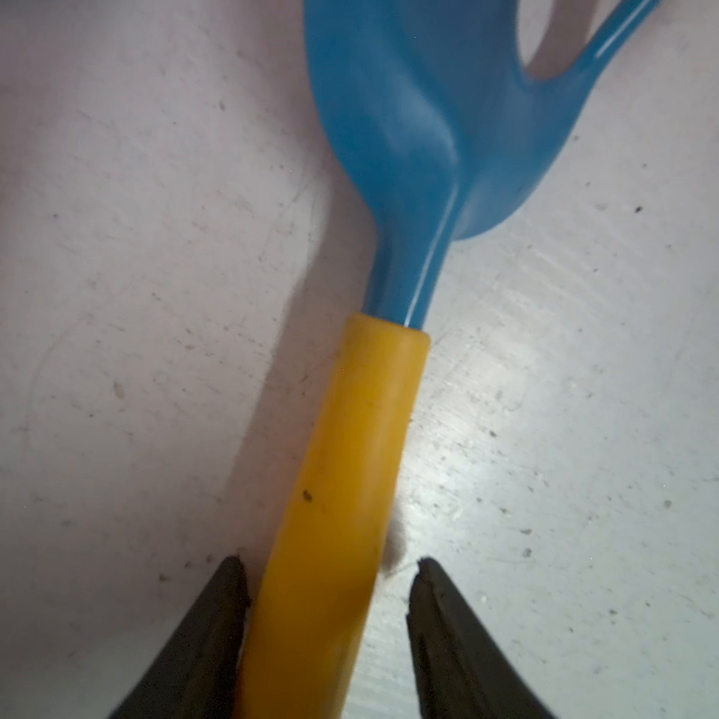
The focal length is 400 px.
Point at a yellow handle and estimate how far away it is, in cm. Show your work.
Pixel: (303, 640)
Edges: (285, 513), (385, 539)
Span in the image = √((385 - 285)² + (539 - 513)²) = 103 px
Physical span ≈ 2.1 cm
Depth = focal length × physical span / span in the image = 400 × 2.1 / 103 = 8.2 cm
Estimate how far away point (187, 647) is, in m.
0.067
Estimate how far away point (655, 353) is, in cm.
10.4
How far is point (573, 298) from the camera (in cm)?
9.8
